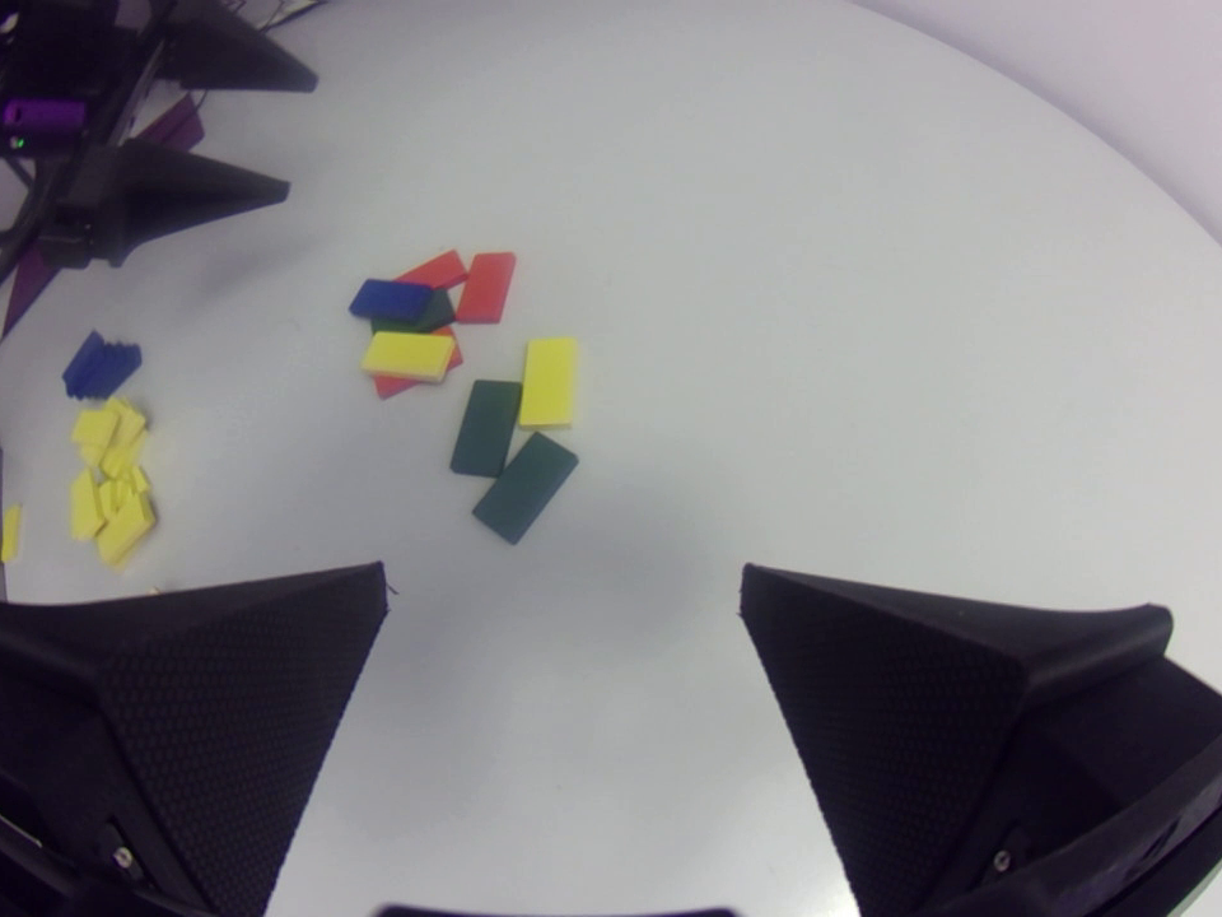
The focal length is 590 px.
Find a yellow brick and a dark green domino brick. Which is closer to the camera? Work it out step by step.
Yellow brick: pixel (550, 352), depth: about 24.9 cm
Dark green domino brick: pixel (522, 492), depth: about 22.2 cm
Depths: 22.2 < 24.9
Closer: dark green domino brick
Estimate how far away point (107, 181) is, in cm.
15.8
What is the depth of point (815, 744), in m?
0.078
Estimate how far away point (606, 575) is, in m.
0.207
